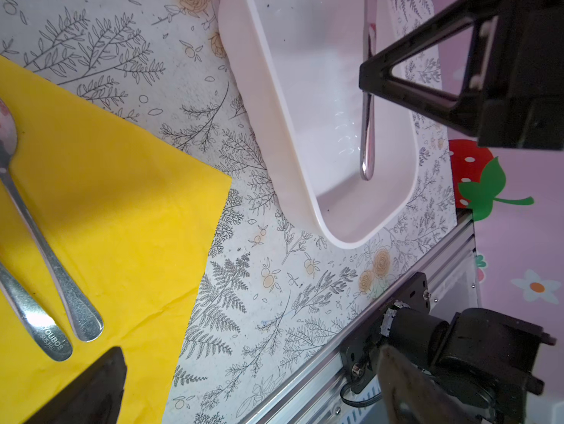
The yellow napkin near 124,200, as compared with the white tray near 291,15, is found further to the left in the image.
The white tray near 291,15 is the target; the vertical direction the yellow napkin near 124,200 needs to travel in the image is up.
